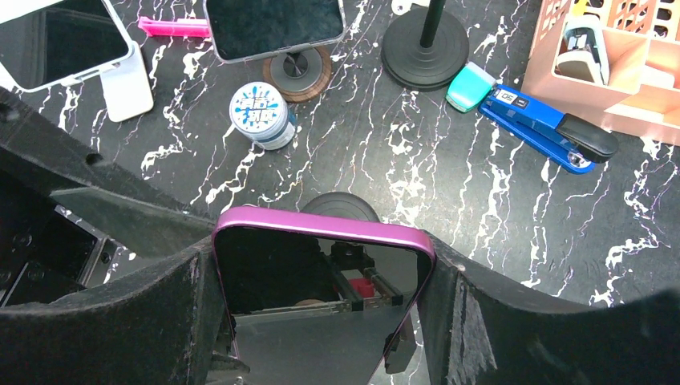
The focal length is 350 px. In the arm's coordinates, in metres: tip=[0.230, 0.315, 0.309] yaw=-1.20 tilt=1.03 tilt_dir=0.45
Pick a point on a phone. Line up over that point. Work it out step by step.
Phone: pixel (321, 297)
Going straight down, the gripper lands at: (322, 237)
Offset right in the image ≈ 0.003 m
Offset up in the image ≈ -0.022 m
Image right, in the arm's axes = (cos(yaw), sin(yaw)) = (cos(-1.20), sin(-1.20)) = (0.362, -0.932)
Image up, in the arm's axes = (-sin(yaw), cos(yaw)) = (0.932, 0.362)
Move = offset right · image right + offset up · image up = 0.003 · (0.362, -0.932) + (-0.022) · (0.932, 0.362) = (-0.019, -0.011) m
Target = tip + move = (0.230, 0.315) + (-0.019, -0.011) = (0.211, 0.304) m
Distance to move = √((-0.019)² + (-0.011)²) = 0.022 m
Already lined up (within 0.02 m)? 0.022 ≥ 0.02, so no
